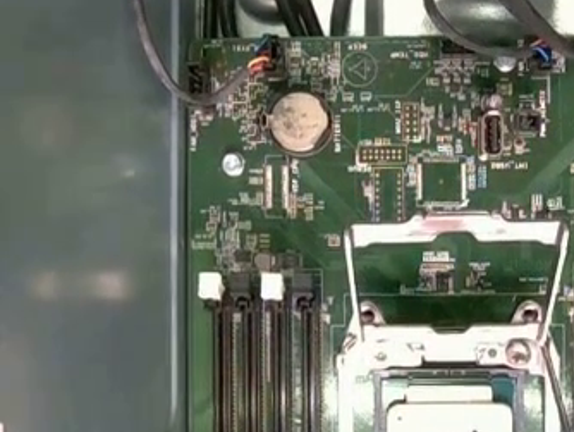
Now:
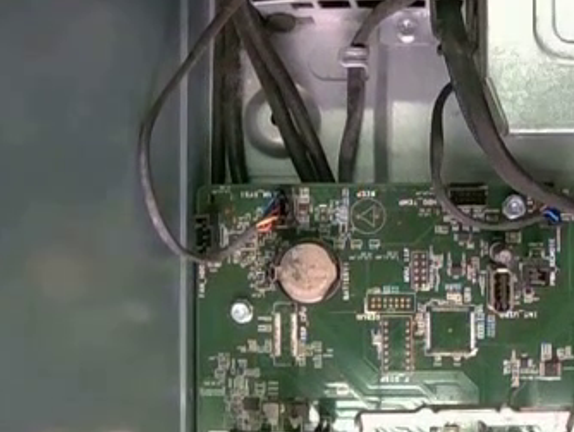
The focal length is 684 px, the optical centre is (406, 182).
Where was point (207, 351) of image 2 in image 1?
[198, 205]
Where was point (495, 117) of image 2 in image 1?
out of view
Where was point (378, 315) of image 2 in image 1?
[370, 167]
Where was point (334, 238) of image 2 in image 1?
[325, 91]
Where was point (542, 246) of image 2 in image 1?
[532, 98]
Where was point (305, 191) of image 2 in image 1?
[296, 45]
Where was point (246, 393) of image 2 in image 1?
[237, 246]
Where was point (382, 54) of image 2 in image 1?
out of view
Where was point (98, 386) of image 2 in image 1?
[89, 187]
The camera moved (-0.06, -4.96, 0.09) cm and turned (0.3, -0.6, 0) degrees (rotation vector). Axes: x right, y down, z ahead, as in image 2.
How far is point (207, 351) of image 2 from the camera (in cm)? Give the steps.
Match in image 1: (198, 205)
Lens distortion: small
Corrected for the turn = (198, 205) rotated by (-0.3, 0.6, 0) degrees = (206, 209)
Disparity in y = 209 - 351 = -142 px
Pixels from centre = 209 - 182 = 27 px
Depth = (focal length · move down - pixels from centre · move ahead) / disparity = (684 · (-4.96) - 27 · 0.09) / (-142) = (-3392.64 - 2.43) / (-142) = -3395.07 / (-142) = 23.9 cm
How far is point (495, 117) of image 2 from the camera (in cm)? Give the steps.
Match in image 1: out of view, so can't triangulate
Depth ≈ 16.1 cm
